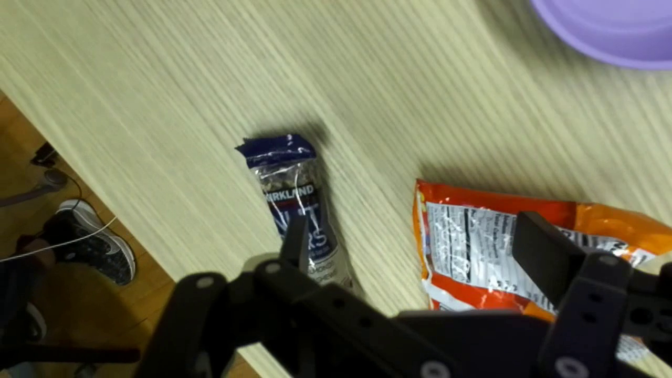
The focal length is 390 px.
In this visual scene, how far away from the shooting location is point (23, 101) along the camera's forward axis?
25.4cm

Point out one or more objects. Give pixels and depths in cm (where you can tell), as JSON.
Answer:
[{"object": "purple plate", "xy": [609, 50]}, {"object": "black shoe", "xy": [97, 242], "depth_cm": 117.2}, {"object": "orange bag", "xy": [467, 247], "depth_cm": 19.6}, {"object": "nut bar", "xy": [314, 226]}, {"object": "table", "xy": [173, 173], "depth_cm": 25.2}]

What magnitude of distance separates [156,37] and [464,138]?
0.186 m

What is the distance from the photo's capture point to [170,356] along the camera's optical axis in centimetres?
8.3

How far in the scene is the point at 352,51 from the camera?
0.208 metres

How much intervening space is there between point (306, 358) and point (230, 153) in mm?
165

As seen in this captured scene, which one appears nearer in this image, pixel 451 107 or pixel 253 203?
pixel 451 107

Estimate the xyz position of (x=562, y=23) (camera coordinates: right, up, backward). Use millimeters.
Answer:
(98, 72, -168)

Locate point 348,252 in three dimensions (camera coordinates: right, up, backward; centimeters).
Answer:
(0.6, -4.0, -24.7)

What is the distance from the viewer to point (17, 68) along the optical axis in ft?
0.811

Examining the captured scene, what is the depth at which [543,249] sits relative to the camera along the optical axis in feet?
0.454

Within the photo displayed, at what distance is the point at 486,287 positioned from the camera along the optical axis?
195 mm

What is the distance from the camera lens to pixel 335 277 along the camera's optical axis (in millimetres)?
235

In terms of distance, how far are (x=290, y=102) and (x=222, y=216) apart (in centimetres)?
9.0

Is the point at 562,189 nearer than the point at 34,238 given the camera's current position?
Yes

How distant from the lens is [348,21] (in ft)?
0.668

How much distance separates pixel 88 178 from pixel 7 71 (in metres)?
0.082

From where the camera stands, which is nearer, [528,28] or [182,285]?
[182,285]
